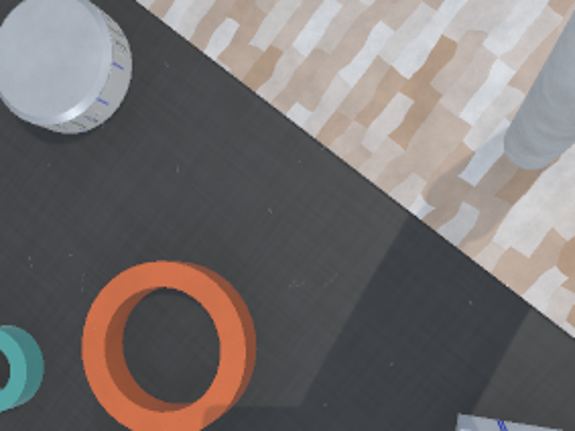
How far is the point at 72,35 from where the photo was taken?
15.81 inches

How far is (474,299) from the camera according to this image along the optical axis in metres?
0.37

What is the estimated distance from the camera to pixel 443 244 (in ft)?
1.24

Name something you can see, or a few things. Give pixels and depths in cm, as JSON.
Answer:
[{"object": "can", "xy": [61, 62], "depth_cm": 40.2}]

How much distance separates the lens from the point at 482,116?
1.09m

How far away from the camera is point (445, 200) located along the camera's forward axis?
109.3 centimetres

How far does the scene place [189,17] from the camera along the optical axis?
48.00 inches

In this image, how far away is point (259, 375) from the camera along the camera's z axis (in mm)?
396

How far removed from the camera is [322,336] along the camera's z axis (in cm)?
38.9
